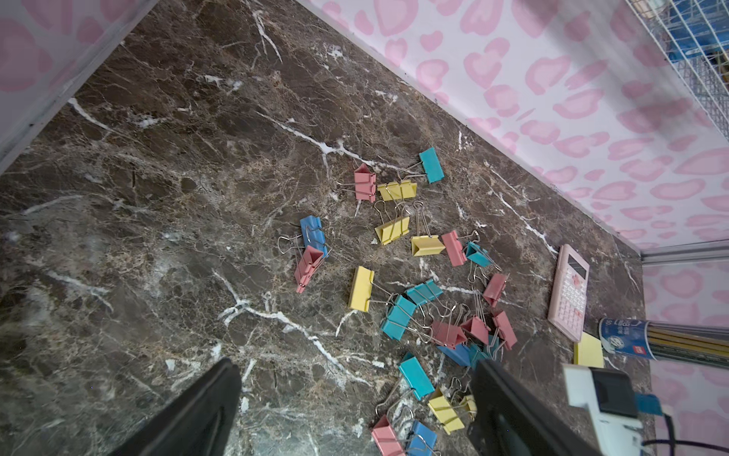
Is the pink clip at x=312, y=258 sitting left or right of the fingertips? left
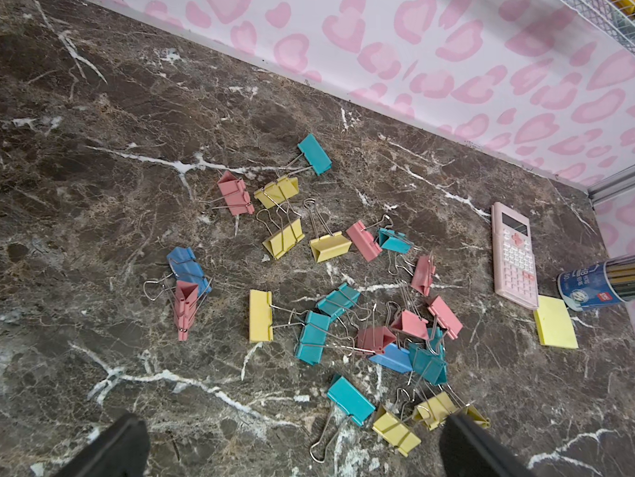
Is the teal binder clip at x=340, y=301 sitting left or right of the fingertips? right
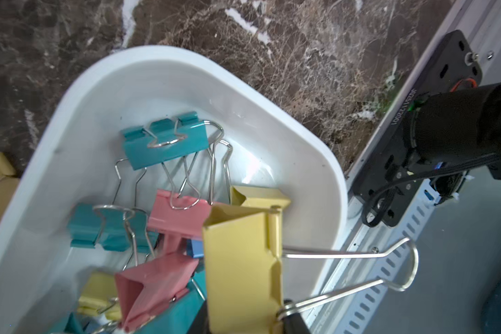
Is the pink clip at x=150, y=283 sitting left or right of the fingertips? left
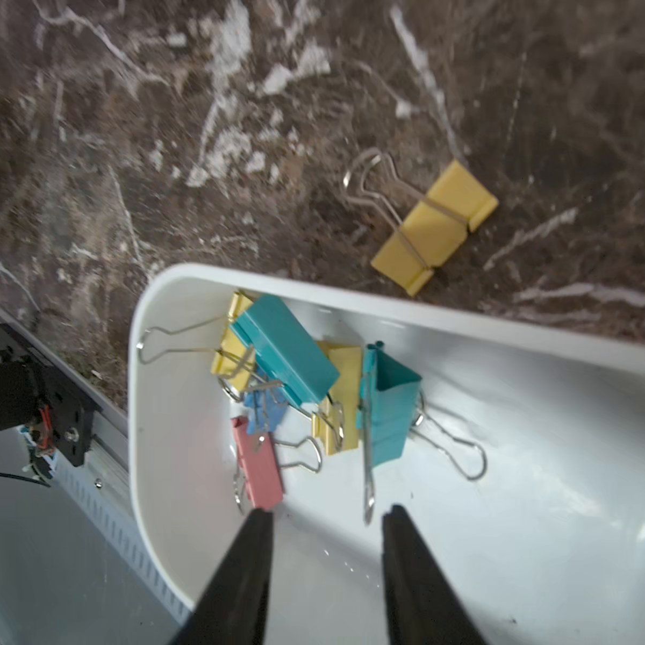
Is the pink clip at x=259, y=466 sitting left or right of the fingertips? left
